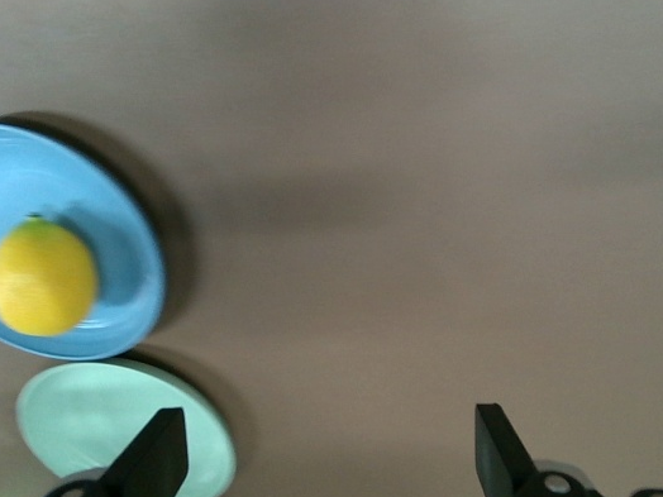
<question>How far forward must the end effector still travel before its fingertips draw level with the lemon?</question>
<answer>16.3 cm</answer>
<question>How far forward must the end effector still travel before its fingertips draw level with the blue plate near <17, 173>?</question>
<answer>19.0 cm</answer>
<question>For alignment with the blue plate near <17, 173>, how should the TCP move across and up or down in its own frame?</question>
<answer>left by 23.2 cm / up by 8.0 cm</answer>
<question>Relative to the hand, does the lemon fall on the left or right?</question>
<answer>left</answer>
